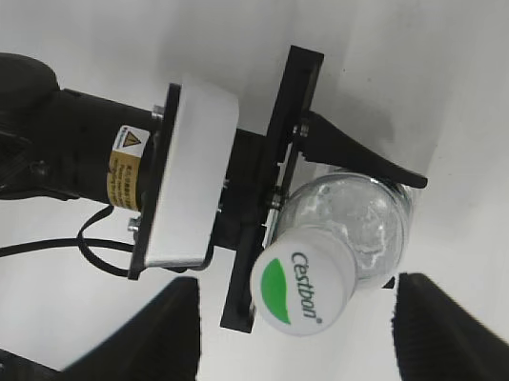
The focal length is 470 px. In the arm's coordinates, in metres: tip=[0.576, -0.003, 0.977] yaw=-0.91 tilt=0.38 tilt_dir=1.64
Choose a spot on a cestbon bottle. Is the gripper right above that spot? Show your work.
Cestbon bottle: at (363, 224)
Where the gripper would land: (320, 279)
Error right in the picture ≈ 0.003 m
Error up in the picture ≈ 0.003 m
Picture right, in the arm's axes = (cos(yaw), sin(yaw)) = (cos(-0.91), sin(-0.91)) = (0.614, -0.790)
Picture up, in the arm's axes = (-sin(yaw), cos(yaw)) = (0.790, 0.614)
Move = error right × picture right + error up × picture up = 0.003 × (0.614, -0.790) + 0.003 × (0.790, 0.614) = (0.004, -0.001) m
New position = tip + move = (0.576, -0.003) + (0.004, -0.001) = (0.580, -0.004) m
Distance to move = √(0.004² + (-0.001)²) = 0.004 m
Lined up (within 0.02 m)? 0.004 < 0.02, so yes
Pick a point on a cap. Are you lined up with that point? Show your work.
Cap: at (299, 282)
Where the gripper would land: (320, 279)
Error right in the picture ≈ -0.006 m
Error up in the picture ≈ -0.001 m
Picture right, in the arm's axes = (cos(yaw), sin(yaw)) = (cos(-0.91), sin(-0.91)) = (0.614, -0.790)
Picture up, in the arm's axes = (-sin(yaw), cos(yaw)) = (0.790, 0.614)
Move = error right × picture right + error up × picture up = -0.006 × (0.614, -0.790) + (-0.001) × (0.790, 0.614) = (-0.004, 0.004) m
New position = tip + move = (0.576, -0.003) + (-0.004, 0.004) = (0.572, 0.001) m
Distance to move = √((-0.004)² + 0.004²) = 0.006 m
Lined up (within 0.02 m)? 0.006 < 0.02, so yes
